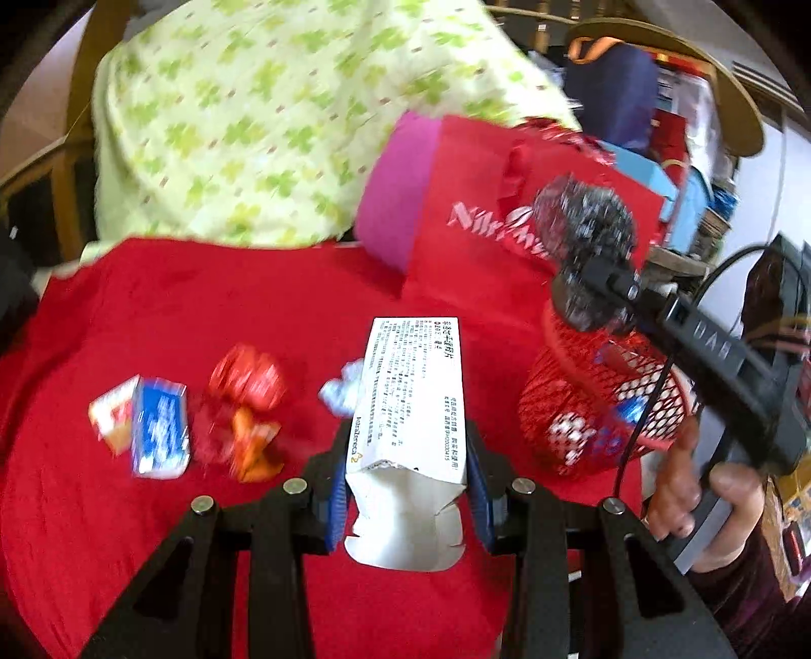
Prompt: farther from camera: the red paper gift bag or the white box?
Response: red paper gift bag

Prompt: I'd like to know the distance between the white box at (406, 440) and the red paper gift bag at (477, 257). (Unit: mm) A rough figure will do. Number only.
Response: 400

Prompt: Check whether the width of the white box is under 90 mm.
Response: Yep.

